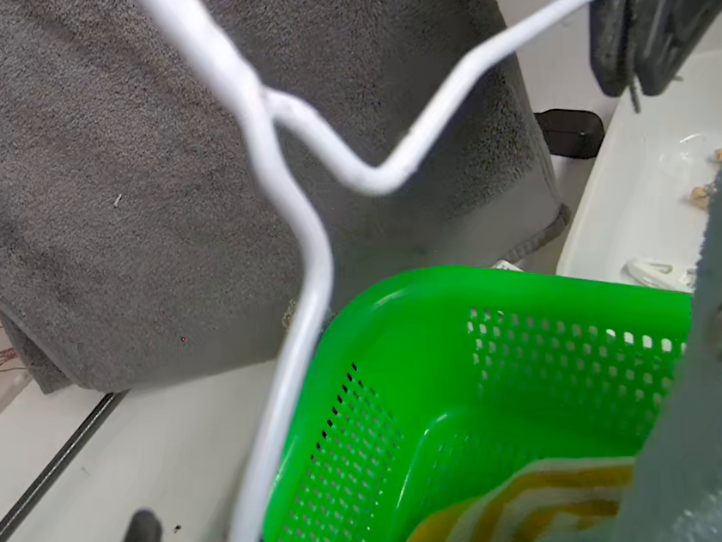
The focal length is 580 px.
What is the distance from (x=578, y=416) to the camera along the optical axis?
0.384m

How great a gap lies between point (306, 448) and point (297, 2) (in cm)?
22.9

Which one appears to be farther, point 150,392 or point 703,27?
point 150,392

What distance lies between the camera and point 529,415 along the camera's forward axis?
40.1 centimetres

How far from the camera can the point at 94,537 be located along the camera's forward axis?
0.434 meters

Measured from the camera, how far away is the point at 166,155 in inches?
14.16

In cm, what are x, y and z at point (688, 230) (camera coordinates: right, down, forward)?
(20.6, -2.9, 46.7)

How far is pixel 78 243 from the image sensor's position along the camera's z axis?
371mm

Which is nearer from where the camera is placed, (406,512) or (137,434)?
(406,512)

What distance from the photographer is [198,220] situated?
15.60 inches

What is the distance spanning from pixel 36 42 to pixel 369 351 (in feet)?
0.877

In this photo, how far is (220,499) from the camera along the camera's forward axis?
42.9 centimetres

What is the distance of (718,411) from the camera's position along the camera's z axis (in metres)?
0.145

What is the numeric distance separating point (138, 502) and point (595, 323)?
13.20 inches

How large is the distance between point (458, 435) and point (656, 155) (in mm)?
249

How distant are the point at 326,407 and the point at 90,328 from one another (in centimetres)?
19.8

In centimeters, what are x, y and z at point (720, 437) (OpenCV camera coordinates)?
(6.6, 2.9, 14.3)

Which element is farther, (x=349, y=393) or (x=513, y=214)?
(x=513, y=214)

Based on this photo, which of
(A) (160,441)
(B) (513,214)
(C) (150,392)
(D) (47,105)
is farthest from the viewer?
(C) (150,392)

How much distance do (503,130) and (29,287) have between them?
33.6 cm

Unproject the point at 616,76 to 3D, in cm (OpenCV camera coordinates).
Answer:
(5.7, -4.4, 15.7)

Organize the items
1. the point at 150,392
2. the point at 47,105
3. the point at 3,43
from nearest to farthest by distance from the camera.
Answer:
the point at 3,43 → the point at 47,105 → the point at 150,392

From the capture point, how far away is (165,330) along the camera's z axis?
1.432ft
